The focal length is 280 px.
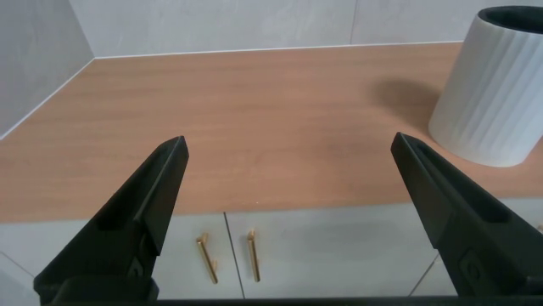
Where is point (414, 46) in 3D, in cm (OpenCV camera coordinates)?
(45.0, -34.0, 83.9)

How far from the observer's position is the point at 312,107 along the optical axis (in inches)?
22.47

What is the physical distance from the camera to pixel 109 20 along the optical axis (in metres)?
0.76

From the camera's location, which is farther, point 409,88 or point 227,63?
point 227,63

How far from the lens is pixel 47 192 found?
40.6 centimetres

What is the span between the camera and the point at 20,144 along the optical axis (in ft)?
1.64

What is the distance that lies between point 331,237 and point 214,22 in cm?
66.4

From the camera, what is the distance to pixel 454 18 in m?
0.81

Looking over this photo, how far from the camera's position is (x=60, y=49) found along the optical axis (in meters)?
0.69

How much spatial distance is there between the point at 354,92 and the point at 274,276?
0.43 m

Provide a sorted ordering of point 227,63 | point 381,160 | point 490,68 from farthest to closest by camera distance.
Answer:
point 227,63 → point 381,160 → point 490,68

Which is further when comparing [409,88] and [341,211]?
[409,88]

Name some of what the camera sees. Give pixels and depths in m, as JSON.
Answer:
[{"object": "holder", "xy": [497, 85], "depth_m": 0.354}]

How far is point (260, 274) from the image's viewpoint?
0.53 m

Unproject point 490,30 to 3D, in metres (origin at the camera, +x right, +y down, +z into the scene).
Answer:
(0.281, -0.159, 0.341)

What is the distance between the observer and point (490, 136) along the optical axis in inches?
15.38

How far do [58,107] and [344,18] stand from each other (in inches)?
30.26

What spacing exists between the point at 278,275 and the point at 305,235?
16.3 cm
